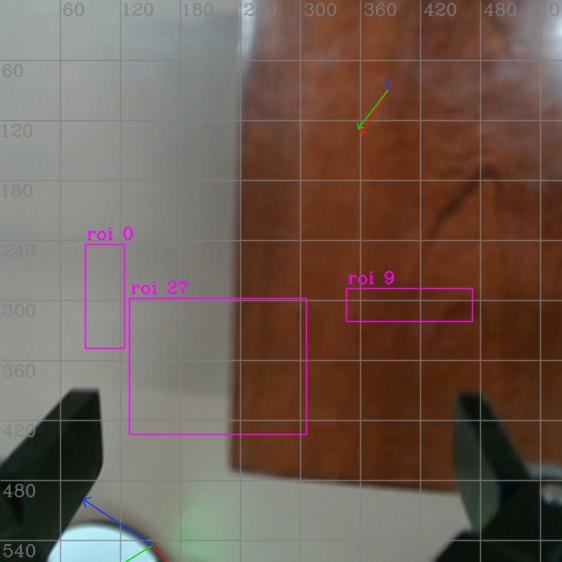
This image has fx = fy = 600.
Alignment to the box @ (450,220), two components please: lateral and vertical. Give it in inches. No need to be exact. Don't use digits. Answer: right four inches, up one inch
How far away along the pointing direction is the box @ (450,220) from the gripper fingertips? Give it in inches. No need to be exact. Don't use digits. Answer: nine inches
